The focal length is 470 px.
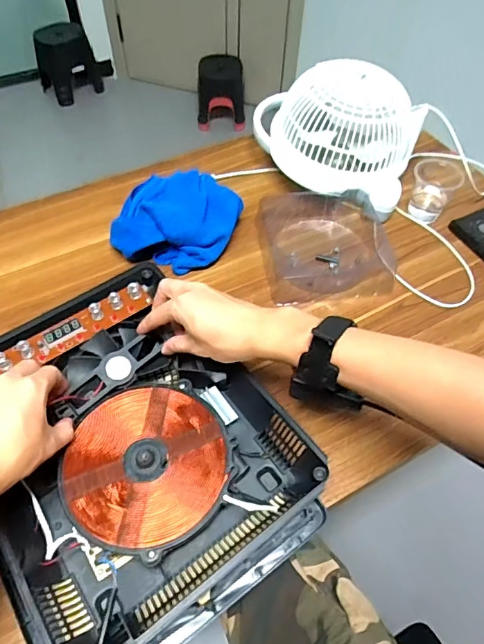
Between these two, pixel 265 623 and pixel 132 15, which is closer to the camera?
pixel 265 623

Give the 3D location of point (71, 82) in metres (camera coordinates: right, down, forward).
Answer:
(-0.843, -1.182, 2.334)

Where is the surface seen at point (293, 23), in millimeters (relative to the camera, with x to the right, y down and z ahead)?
(226, -1309, 2069)

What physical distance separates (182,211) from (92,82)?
7.369 ft

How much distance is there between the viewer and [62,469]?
43.9cm

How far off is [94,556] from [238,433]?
17.5cm

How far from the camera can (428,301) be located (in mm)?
643

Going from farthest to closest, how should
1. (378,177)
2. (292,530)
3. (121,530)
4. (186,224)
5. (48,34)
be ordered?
1. (48,34)
2. (378,177)
3. (186,224)
4. (292,530)
5. (121,530)

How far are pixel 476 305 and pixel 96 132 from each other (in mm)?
2110

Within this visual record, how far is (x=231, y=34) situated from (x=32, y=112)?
1020 millimetres

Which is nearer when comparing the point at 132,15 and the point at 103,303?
the point at 103,303

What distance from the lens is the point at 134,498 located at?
0.429 meters

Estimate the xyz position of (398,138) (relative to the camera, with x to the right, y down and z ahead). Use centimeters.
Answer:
(23.7, -28.0, 71.9)

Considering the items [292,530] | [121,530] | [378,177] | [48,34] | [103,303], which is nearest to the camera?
[121,530]

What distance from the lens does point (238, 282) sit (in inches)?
25.42

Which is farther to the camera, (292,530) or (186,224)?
(186,224)

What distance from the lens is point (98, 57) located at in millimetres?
2460

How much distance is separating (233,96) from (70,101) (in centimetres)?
81.7

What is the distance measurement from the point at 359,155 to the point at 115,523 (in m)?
0.595

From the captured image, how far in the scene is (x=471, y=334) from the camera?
61.0 centimetres

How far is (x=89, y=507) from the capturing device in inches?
16.62

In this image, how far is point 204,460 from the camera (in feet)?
1.463

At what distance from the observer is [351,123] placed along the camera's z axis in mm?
688
